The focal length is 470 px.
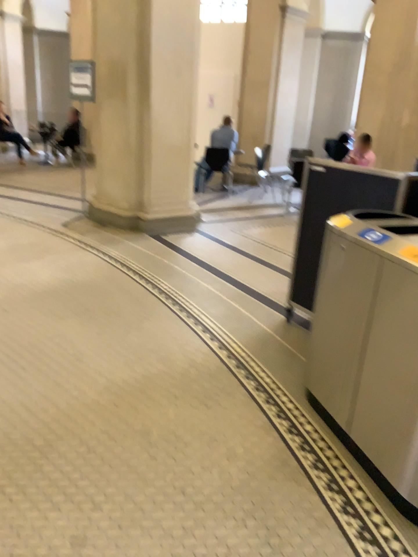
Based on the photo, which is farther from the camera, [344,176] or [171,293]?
[171,293]

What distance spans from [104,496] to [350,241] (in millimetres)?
1456

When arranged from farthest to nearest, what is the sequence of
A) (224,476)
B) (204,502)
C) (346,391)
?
(346,391) > (224,476) > (204,502)

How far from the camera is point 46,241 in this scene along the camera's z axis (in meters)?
4.95

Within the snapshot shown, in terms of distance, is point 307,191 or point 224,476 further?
point 307,191

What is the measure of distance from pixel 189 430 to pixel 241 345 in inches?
37.4

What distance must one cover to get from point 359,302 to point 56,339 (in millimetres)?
1941

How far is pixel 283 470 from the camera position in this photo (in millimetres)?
2059

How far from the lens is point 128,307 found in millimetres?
3582

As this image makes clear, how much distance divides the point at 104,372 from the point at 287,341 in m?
1.26

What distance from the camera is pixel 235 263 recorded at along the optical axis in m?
4.66

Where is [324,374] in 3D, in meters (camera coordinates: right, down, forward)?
(0.58, 0.49, 2.36)

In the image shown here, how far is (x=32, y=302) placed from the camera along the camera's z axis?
350cm

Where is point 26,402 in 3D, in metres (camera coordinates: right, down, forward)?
(-0.94, 0.64, 2.38)

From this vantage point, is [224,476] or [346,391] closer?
[224,476]

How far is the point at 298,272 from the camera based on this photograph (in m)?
3.32

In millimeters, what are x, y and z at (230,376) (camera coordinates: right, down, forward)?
(123, 588, 2764)

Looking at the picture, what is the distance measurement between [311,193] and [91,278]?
6.71 feet

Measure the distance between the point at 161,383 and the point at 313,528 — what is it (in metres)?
1.15

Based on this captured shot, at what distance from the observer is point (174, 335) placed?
126 inches

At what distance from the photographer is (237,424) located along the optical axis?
2.34 metres

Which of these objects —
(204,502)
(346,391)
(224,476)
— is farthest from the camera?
(346,391)

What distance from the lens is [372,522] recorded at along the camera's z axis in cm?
182
